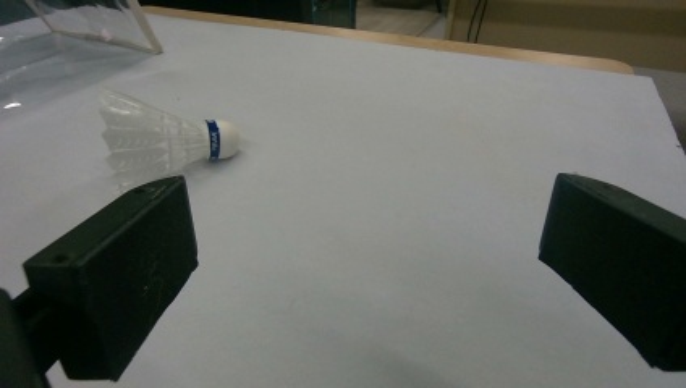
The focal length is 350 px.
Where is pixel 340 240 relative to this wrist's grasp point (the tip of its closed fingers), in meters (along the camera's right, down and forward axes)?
(-0.010, 0.018, 0.071)

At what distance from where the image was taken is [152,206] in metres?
0.073

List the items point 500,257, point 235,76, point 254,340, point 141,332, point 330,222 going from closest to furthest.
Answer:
point 141,332, point 254,340, point 500,257, point 330,222, point 235,76

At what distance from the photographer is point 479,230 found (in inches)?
7.25

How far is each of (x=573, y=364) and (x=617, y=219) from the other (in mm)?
89

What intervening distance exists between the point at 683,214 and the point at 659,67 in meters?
1.364

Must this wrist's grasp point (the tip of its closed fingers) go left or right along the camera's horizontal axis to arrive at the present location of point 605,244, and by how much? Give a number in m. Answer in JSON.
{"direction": "right", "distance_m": 0.047}

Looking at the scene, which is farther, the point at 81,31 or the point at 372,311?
the point at 81,31

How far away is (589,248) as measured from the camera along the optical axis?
78 millimetres

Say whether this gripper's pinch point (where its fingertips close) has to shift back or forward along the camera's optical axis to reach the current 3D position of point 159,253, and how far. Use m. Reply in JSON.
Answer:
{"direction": "back", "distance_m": 0.038}

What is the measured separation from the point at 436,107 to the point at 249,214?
176mm

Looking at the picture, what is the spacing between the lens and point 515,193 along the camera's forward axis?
204 millimetres

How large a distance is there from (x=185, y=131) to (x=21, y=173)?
12.7 centimetres

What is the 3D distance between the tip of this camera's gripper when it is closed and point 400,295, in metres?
0.062

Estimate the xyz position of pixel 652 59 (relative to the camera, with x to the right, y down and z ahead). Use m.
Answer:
(1.017, -0.442, 1.146)

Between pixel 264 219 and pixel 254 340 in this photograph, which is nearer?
pixel 254 340

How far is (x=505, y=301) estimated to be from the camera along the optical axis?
15.2 centimetres

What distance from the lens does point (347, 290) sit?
0.160 meters

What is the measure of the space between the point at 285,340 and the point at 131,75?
0.344 meters

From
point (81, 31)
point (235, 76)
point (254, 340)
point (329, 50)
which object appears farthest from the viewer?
point (81, 31)

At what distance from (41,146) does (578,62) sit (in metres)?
0.512

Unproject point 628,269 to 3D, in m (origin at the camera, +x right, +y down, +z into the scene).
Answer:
(0.057, 0.015, 0.069)

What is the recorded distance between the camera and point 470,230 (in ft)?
0.605

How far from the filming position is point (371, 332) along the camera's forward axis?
145 mm

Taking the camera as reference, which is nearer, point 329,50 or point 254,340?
point 254,340

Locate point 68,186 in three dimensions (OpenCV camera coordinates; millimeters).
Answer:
(-176, -4, 225)

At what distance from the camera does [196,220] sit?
0.198 metres
